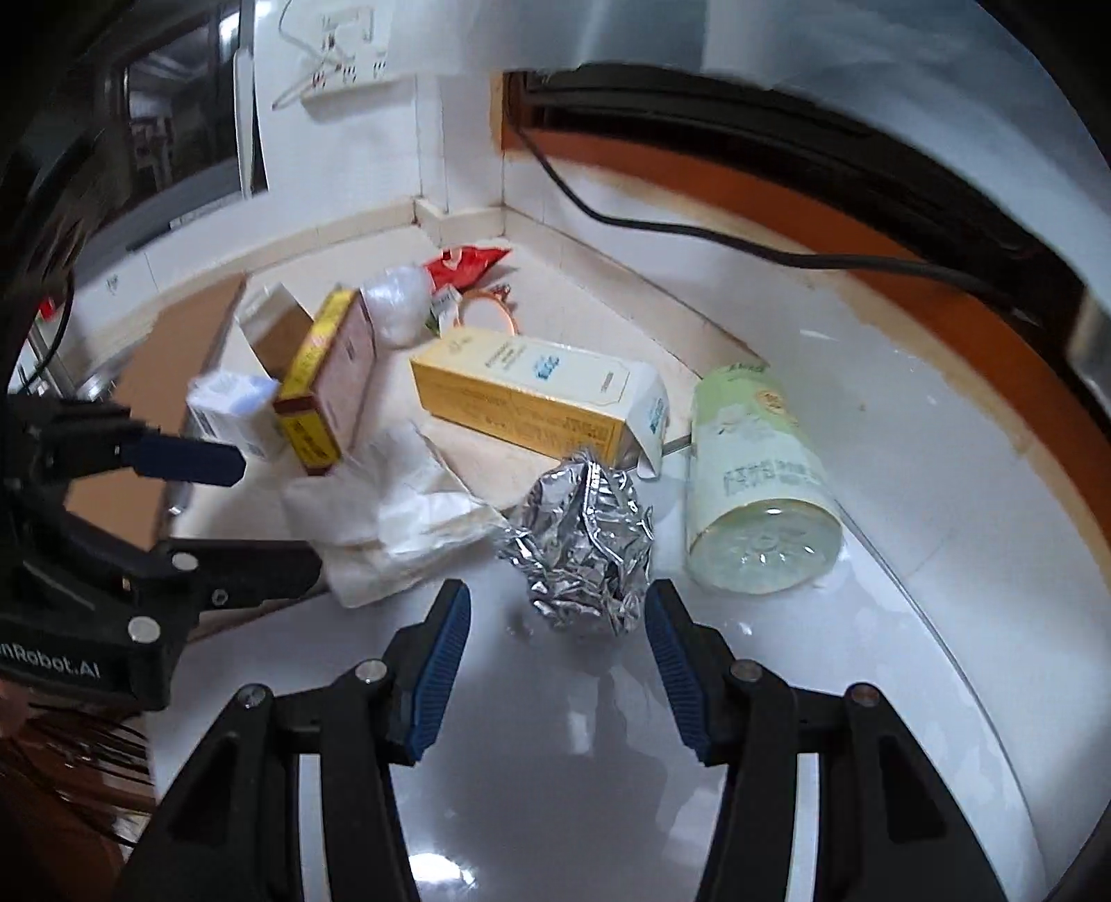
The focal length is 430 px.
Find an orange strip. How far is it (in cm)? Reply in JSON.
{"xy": [869, 278], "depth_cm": 14.4}
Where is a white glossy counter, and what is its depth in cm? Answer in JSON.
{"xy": [556, 798], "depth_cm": 12.0}
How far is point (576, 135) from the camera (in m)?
0.276
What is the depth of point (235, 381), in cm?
21.1
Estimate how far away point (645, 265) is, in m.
0.288
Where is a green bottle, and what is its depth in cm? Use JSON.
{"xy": [754, 486], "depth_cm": 14.0}
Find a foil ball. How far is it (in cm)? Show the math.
Position in the image: (584, 549)
Endpoints: (558, 627), (599, 464)
Apparent size = √((599 − 558)² + (627 − 464)²) = 168 px
Real size ≈ 6.1 cm
Distance from the camera = focal length × real size / apparent size = 430 × 6.1 / 168 = 15.6 cm
